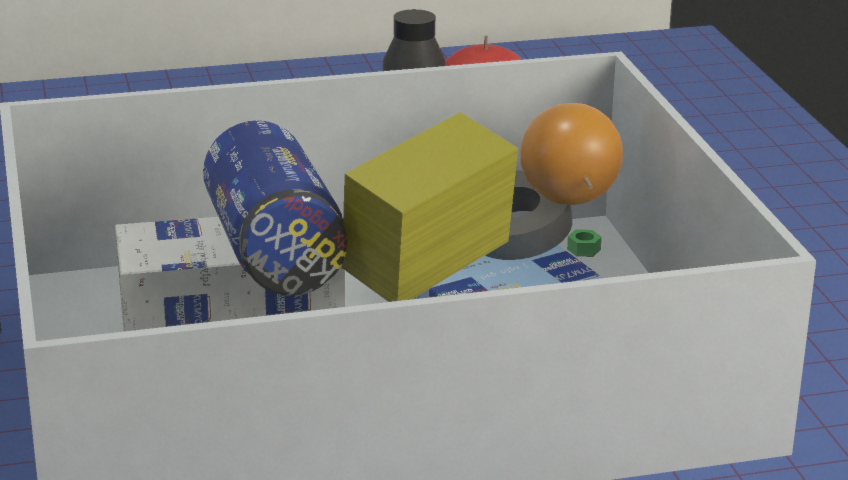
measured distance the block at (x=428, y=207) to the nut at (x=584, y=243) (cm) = 26.8
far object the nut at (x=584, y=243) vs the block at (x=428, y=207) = nut
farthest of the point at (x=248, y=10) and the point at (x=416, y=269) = point at (x=248, y=10)
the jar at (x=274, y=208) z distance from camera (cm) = 93.5
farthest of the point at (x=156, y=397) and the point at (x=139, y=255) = point at (x=139, y=255)
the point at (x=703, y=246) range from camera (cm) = 106.4
